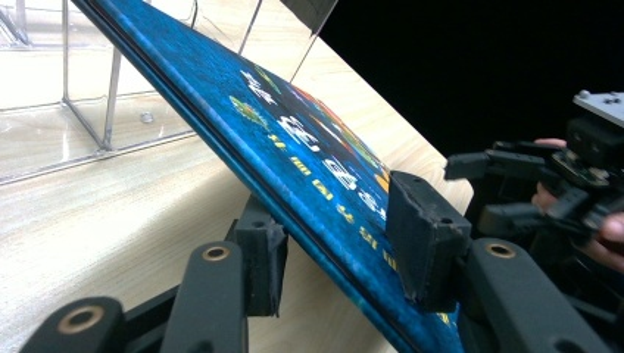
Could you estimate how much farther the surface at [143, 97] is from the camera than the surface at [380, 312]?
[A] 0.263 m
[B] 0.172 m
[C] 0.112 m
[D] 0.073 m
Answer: [B] 0.172 m
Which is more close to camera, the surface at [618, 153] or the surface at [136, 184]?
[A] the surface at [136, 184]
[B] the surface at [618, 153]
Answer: [A] the surface at [136, 184]
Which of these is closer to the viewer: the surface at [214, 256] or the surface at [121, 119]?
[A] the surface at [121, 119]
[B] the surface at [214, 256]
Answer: [B] the surface at [214, 256]
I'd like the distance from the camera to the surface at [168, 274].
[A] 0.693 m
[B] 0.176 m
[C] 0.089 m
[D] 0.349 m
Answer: [B] 0.176 m
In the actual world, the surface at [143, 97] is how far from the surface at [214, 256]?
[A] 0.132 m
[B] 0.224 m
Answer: [B] 0.224 m
